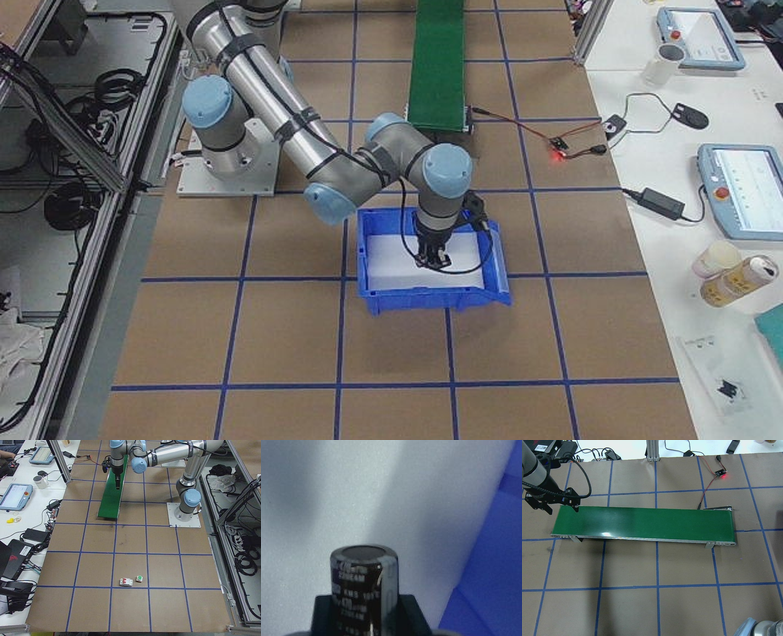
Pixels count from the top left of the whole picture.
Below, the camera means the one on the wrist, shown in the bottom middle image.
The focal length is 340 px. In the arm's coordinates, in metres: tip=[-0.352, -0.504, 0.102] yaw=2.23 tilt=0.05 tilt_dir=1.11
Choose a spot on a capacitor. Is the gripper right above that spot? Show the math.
Capacitor: at (364, 581)
Going straight down, the gripper lands at: (364, 615)
Gap right in the picture: about -0.002 m
Gap up in the picture: about 0.027 m
Picture right, in the arm's axes = (cos(yaw), sin(yaw)) = (cos(2.23), sin(2.23)) = (-0.612, 0.790)
Picture up, in the arm's axes = (-sin(yaw), cos(yaw)) = (-0.790, -0.612)
Move = gap right * picture right + gap up * picture up = -0.002 * (-0.612, 0.790) + 0.027 * (-0.790, -0.612) = (-0.020, -0.018) m
New position = tip + move = (-0.352, -0.504) + (-0.020, -0.018) = (-0.372, -0.522) m
Distance to move = sqrt((-0.020)^2 + (-0.018)^2) = 0.027 m
Lined up (within 0.02 m)? 0.027 >= 0.02, so no
